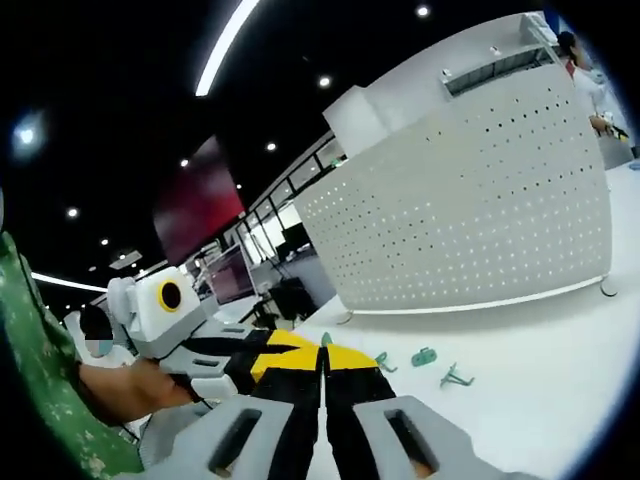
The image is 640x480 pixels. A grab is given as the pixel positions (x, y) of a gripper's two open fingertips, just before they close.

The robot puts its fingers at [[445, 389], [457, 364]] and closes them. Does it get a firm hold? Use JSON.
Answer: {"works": false, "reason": "slips"}

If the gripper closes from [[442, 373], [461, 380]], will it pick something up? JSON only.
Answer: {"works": true}

